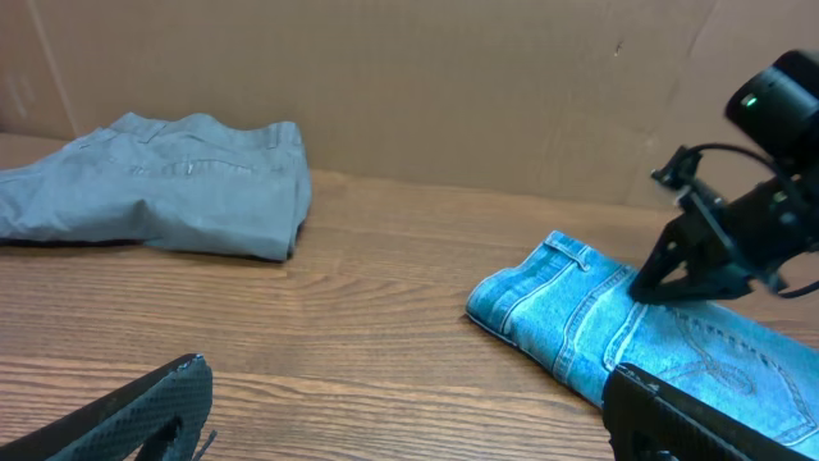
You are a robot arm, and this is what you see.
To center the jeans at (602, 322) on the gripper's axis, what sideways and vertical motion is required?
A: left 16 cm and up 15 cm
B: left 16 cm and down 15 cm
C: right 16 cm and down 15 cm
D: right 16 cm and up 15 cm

C

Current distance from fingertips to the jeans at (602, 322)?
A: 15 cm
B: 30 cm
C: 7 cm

B

